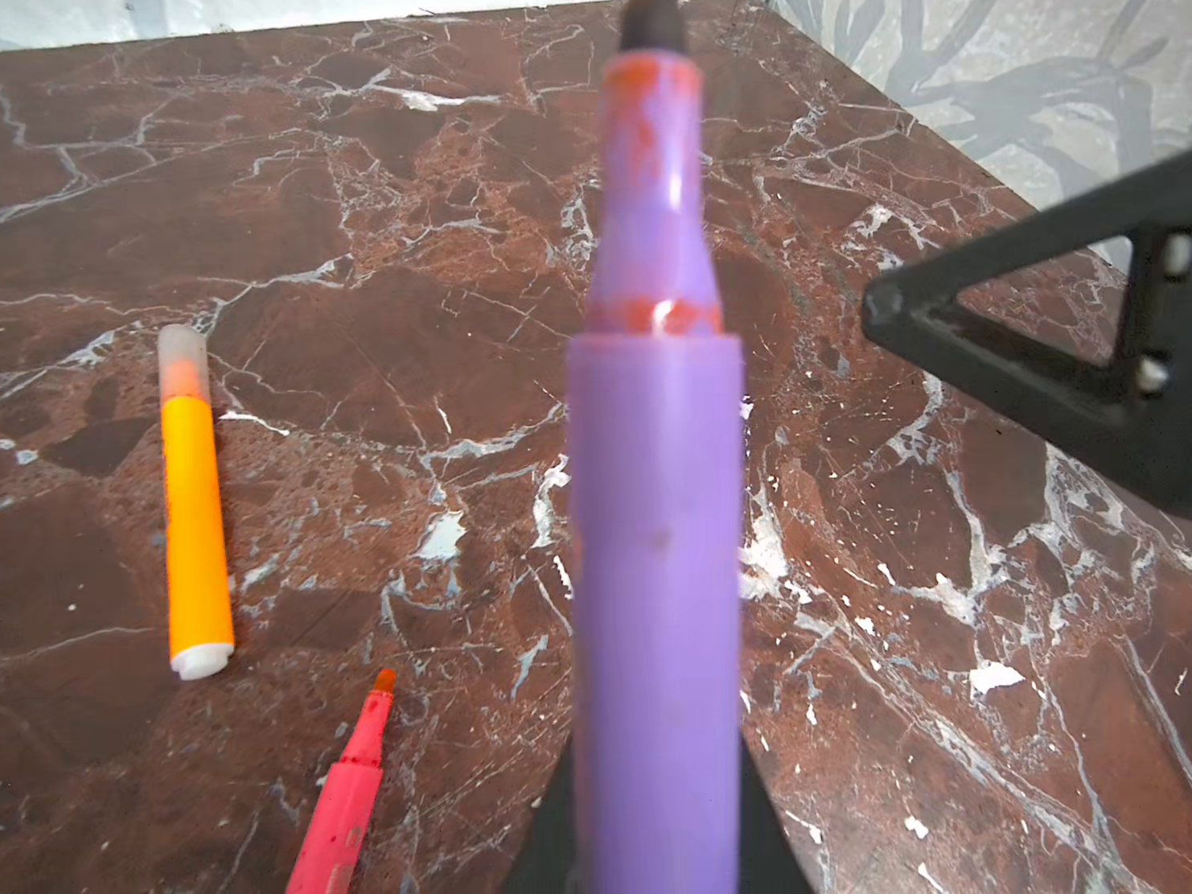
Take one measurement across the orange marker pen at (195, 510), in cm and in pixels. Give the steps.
Physical size ≈ 13.3 cm
Opposite edges: (188, 327), (203, 676)
Size in pixels = √((203 − 188)² + (676 − 327)²) = 349 px
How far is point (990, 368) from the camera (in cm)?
12.8
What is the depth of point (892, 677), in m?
0.228
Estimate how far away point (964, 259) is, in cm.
12.9
